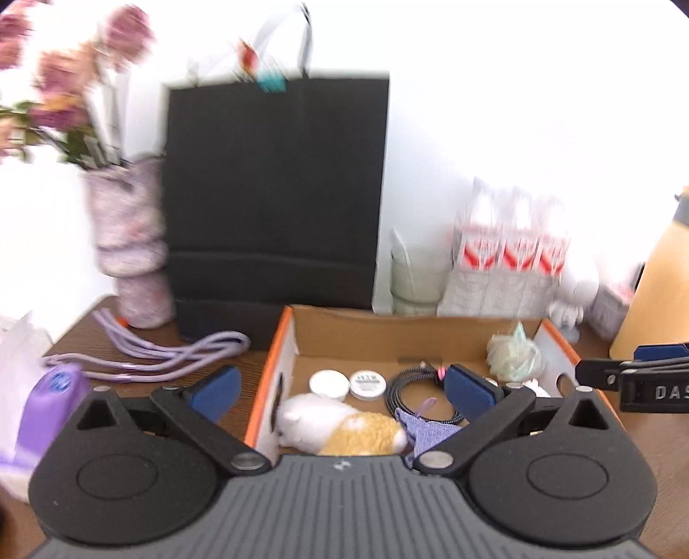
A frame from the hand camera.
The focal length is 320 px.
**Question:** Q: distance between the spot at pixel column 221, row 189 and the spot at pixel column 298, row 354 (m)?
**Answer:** 0.214m

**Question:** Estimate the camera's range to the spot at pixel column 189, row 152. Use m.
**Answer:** 0.304m

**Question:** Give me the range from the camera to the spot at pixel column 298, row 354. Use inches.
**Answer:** 15.2in

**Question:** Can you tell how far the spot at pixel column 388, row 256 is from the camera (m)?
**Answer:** 0.458m

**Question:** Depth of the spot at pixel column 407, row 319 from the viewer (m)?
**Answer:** 0.362m

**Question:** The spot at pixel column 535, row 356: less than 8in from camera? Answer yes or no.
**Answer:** no

